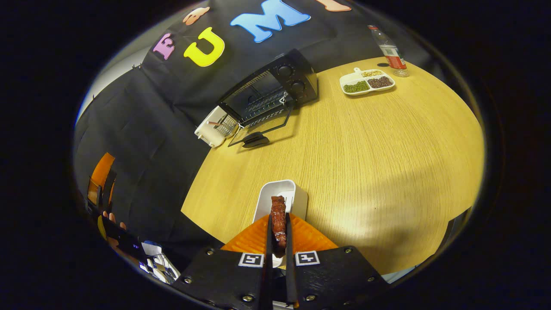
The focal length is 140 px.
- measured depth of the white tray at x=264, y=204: 8.0 in
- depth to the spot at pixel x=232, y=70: 23.5 in
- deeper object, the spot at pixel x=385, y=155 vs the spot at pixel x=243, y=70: The spot at pixel x=243, y=70
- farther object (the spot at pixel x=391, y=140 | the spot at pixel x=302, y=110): The spot at pixel x=302, y=110
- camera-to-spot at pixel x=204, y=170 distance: 22.8 in
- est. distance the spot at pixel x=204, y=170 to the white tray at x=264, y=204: 19.3 in
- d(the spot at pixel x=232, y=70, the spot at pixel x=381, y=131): 30.4 in
